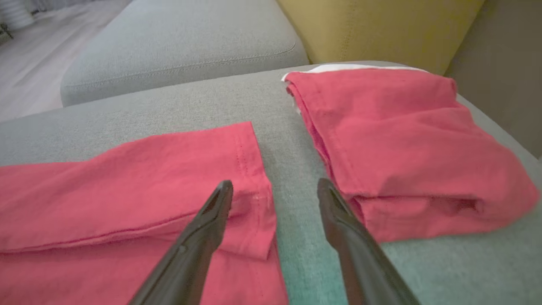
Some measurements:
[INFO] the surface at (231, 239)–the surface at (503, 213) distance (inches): 7
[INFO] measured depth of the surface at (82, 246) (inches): 5
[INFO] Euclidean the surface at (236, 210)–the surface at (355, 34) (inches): 17
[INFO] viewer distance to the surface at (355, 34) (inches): 16
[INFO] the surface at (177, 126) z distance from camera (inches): 9
